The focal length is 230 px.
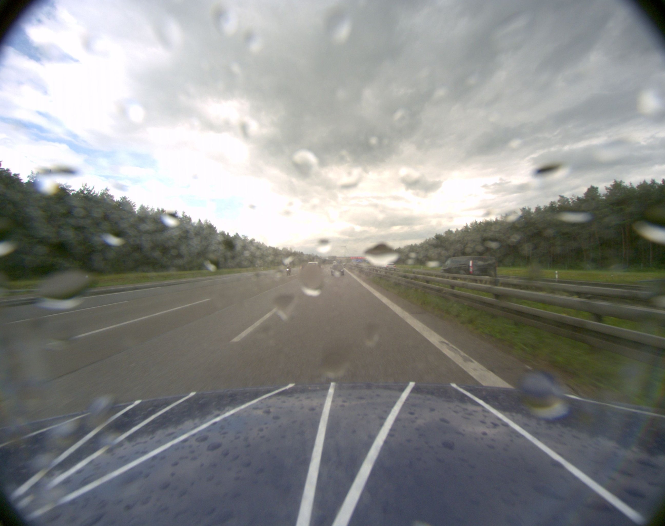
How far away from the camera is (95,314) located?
848cm

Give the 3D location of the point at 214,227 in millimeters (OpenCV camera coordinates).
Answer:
(-34423, -10957, 67172)

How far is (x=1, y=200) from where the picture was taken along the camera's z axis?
78.0 ft

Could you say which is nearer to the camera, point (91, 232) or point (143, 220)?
point (91, 232)

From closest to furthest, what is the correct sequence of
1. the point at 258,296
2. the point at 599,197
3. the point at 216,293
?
the point at 258,296 < the point at 216,293 < the point at 599,197

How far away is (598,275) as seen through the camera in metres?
31.4

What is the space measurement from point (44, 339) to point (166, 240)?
5153cm

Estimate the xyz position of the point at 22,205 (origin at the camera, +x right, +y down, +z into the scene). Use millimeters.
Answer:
(-33952, -6544, 25501)

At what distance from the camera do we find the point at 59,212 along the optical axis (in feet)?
92.7

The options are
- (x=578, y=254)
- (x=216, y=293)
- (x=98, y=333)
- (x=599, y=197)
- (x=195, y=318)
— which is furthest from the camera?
(x=578, y=254)

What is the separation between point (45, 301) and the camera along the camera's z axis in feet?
39.8

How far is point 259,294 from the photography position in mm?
12803

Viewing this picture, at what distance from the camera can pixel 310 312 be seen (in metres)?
7.84

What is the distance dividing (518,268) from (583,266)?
4856 cm

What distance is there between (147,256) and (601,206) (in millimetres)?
85506

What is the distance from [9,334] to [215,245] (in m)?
59.1

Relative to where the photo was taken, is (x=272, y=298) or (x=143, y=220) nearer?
(x=272, y=298)

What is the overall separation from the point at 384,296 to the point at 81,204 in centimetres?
4134

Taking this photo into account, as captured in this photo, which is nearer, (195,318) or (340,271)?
(195,318)

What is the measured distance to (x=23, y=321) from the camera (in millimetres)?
7542

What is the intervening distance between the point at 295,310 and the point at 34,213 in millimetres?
36004

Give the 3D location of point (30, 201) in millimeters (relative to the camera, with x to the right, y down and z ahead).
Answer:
(-34242, -7199, 26373)

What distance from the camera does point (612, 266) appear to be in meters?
40.9
